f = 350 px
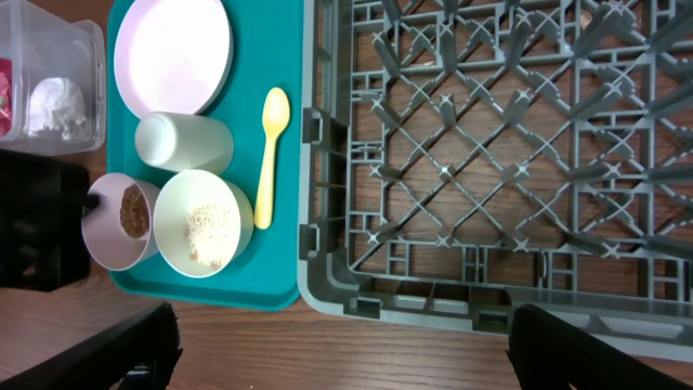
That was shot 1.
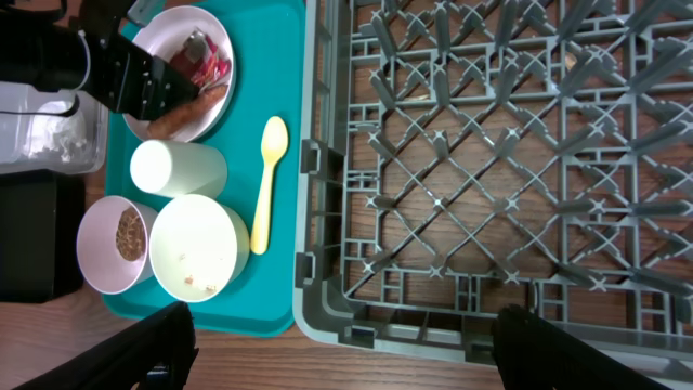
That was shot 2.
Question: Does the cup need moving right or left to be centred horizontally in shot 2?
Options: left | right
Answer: right

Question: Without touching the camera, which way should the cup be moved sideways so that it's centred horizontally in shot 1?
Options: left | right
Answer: right

